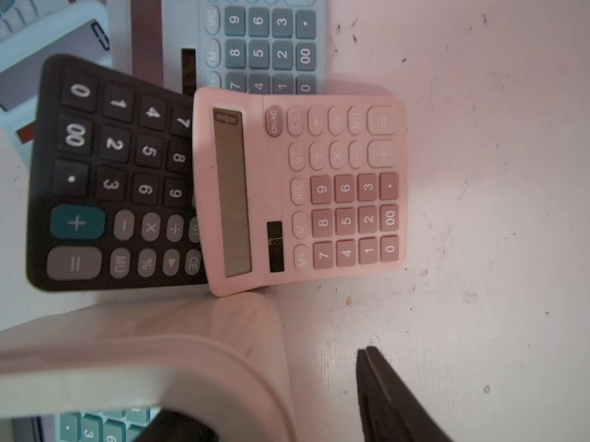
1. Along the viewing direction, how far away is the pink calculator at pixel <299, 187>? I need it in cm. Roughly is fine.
about 17 cm
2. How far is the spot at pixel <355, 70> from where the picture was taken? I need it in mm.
about 190 mm
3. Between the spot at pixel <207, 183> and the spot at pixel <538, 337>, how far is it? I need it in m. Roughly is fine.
about 0.27 m
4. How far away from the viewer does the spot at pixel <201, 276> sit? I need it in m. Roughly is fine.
about 0.18 m
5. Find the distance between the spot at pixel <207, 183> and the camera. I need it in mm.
about 145 mm
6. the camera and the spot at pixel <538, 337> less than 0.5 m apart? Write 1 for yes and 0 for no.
1
